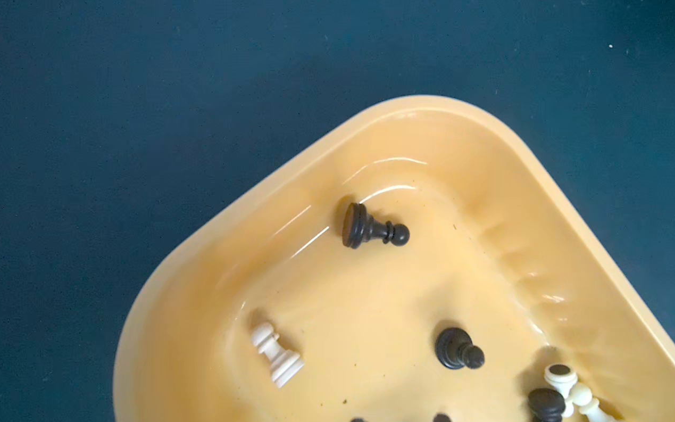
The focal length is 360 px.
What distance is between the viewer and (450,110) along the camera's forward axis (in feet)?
0.428

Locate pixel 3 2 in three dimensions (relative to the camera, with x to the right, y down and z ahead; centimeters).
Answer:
(-15.8, -9.3, 21.2)

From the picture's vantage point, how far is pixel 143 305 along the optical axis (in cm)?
12.2

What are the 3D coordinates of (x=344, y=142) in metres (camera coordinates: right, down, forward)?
(0.004, -0.022, 0.130)

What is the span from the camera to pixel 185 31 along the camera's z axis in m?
0.209

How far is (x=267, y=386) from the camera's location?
0.166 m

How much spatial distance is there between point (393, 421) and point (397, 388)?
0.014 meters

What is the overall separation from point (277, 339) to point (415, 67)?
15.4cm

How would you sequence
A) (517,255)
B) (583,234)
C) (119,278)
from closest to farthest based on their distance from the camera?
(583,234) → (517,255) → (119,278)

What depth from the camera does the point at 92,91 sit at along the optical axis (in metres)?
0.203

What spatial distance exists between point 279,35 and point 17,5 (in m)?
0.123

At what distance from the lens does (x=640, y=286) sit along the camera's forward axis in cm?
17.9

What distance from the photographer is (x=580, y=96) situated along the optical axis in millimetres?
201

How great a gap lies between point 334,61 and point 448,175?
0.286ft

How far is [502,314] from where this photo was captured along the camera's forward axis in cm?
17.3

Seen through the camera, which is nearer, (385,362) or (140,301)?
(140,301)

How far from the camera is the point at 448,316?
0.570 ft

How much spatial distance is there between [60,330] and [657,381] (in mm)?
261

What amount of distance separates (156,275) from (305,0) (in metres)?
0.160

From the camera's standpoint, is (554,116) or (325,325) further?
(554,116)

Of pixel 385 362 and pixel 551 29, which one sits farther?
pixel 551 29

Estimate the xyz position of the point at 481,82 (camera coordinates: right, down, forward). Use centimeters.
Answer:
(8.4, -6.9, 20.3)

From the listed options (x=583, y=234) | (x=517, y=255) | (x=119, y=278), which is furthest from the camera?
(x=119, y=278)
